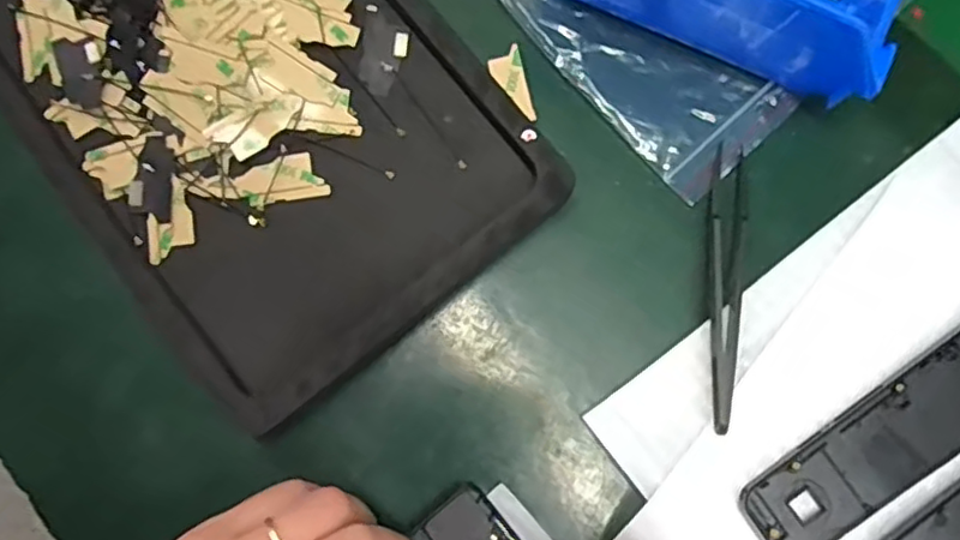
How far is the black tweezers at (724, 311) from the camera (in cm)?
27.5
